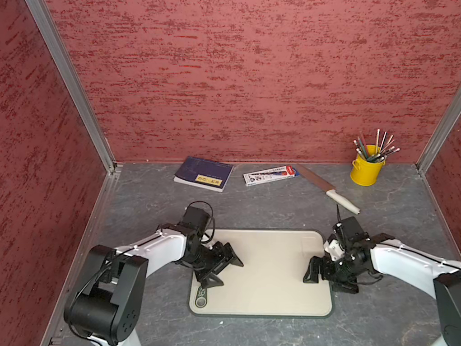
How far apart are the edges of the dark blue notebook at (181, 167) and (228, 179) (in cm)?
18.7
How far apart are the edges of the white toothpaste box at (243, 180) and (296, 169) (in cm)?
20.5
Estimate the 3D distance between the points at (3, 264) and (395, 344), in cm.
95.9
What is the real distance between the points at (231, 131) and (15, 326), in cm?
81.9
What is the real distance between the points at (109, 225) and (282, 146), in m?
0.659
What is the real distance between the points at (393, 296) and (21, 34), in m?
1.174
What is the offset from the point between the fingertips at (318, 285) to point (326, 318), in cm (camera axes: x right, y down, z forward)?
1.5, 7.7, -4.0
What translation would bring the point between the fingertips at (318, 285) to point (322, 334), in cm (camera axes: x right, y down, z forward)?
-0.1, 10.9, -5.9
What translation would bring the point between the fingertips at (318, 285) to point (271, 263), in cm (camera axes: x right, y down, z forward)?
-12.6, -5.0, 5.5
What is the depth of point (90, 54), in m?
0.942
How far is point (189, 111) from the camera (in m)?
1.091
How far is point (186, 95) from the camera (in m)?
1.043
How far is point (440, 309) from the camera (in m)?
0.498
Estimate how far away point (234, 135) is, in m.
1.170
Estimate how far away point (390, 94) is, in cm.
104.3
